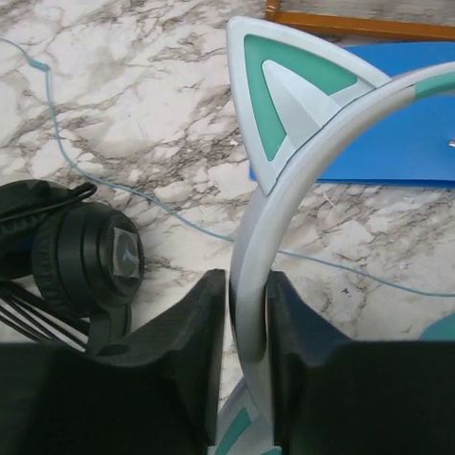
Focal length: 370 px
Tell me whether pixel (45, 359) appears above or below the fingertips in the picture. Pixel (45, 359) appears below the fingertips in the picture.
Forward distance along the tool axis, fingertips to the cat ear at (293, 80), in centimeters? It's 3.3 centimeters.
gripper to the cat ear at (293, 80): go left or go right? Right, no doubt.
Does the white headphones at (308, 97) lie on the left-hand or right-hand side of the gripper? My answer: right.
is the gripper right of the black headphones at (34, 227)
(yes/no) Yes
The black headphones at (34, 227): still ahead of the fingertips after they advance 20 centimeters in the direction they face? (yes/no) No
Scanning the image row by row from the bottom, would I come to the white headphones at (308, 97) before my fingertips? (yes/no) No.
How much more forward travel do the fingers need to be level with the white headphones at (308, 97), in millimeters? 29 millimeters along the approach axis.
